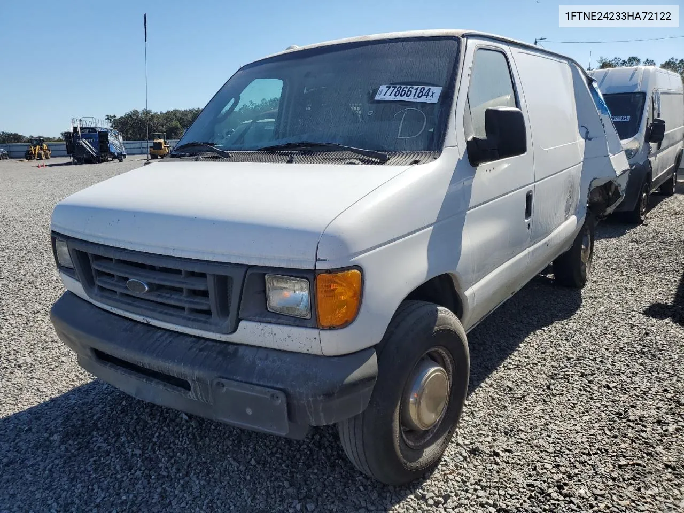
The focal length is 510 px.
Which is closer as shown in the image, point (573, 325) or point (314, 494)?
point (314, 494)

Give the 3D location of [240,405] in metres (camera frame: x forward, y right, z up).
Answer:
(2.02, -0.40, -0.59)

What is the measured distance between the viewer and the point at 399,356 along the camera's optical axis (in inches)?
86.6

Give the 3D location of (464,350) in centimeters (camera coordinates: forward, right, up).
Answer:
(268, 64, -49)

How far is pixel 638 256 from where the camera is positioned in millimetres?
6496

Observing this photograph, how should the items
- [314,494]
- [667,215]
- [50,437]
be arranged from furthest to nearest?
1. [667,215]
2. [50,437]
3. [314,494]

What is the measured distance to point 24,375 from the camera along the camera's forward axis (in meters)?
3.69

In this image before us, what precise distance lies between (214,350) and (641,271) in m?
5.45

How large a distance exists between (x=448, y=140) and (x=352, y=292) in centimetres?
108

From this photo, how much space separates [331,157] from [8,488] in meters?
2.33

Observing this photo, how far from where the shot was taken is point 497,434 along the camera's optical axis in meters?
2.90

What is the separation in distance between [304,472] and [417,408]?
71 centimetres

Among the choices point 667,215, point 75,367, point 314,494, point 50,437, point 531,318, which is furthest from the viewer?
point 667,215

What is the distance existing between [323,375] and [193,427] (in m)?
1.47

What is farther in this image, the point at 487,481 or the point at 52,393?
the point at 52,393

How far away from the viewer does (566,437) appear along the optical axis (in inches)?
113

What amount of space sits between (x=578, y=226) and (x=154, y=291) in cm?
380

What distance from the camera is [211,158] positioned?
10.1 feet

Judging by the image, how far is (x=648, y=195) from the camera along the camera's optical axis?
8586 mm

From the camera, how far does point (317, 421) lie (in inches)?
77.6

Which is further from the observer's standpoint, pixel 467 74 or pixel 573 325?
pixel 573 325

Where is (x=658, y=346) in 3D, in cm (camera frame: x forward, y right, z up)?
(392, 243, -69)

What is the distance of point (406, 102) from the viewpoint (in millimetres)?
2762
